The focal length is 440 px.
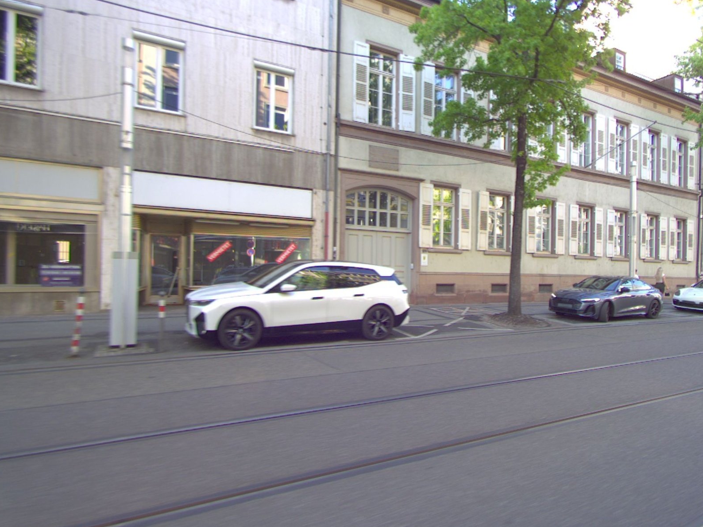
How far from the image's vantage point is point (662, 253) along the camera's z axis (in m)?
23.9

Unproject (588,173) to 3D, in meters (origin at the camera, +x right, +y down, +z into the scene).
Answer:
(11.75, -4.31, 20.91)

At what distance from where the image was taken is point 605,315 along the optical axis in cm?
1446

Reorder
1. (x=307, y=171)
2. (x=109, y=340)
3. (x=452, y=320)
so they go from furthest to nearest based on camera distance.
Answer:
(x=307, y=171), (x=452, y=320), (x=109, y=340)

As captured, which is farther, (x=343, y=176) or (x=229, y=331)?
(x=343, y=176)

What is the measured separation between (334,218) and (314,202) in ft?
2.71

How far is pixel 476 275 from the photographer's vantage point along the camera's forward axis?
696 inches

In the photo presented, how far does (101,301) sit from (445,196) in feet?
49.9

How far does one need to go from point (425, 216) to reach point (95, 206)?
1060cm

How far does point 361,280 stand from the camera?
32.1 feet

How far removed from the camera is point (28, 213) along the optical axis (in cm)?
1150

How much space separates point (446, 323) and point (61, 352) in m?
8.57

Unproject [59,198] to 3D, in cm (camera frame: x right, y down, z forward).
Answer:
(-744, -161, 1171)

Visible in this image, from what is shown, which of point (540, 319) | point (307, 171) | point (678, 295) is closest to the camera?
point (540, 319)

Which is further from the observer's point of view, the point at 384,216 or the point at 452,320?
the point at 384,216

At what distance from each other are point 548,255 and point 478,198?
4938 mm

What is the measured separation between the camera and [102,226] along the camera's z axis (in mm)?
12081

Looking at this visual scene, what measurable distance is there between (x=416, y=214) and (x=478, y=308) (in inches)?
161

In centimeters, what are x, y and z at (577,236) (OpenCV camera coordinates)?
(1123, -132, 2099)

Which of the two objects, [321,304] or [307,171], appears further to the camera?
[307,171]

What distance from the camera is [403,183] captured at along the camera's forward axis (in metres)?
16.2

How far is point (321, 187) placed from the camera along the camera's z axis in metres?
14.8

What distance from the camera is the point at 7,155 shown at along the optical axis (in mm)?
11273
